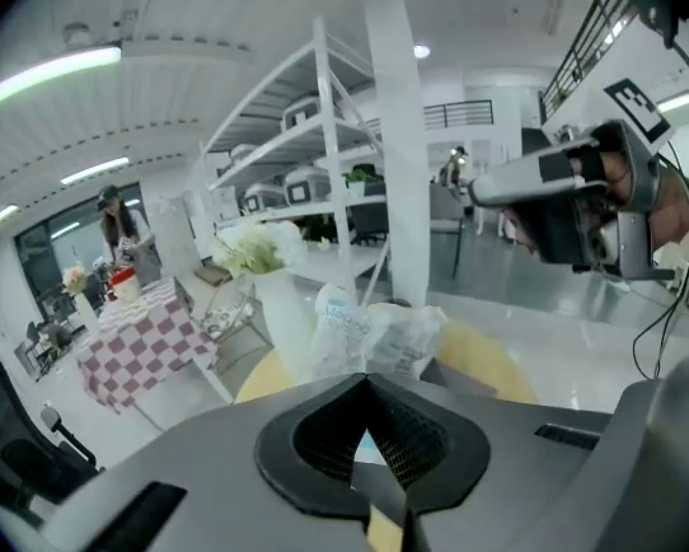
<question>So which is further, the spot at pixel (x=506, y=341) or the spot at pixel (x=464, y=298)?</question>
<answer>The spot at pixel (x=464, y=298)</answer>
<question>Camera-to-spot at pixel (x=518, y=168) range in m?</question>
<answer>0.09 m</answer>
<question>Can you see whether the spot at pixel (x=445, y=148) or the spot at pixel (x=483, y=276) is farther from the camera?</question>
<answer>The spot at pixel (x=445, y=148)</answer>
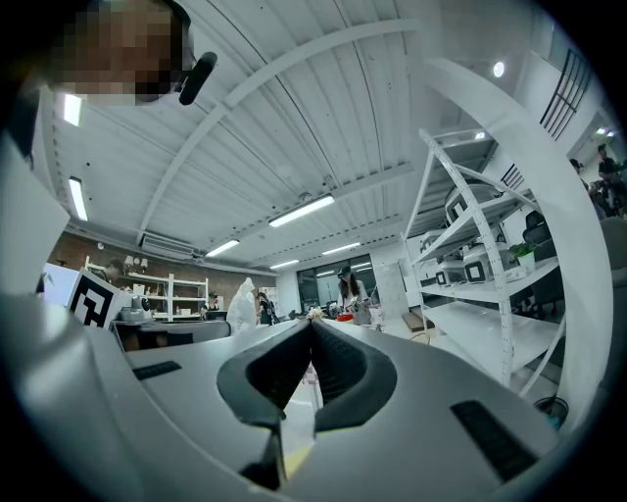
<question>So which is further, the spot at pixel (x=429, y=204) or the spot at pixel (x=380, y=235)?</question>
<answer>The spot at pixel (x=380, y=235)</answer>
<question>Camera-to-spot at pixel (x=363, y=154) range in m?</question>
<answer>1.85 m</answer>
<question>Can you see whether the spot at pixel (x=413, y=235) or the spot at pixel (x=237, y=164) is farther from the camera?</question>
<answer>The spot at pixel (x=413, y=235)</answer>
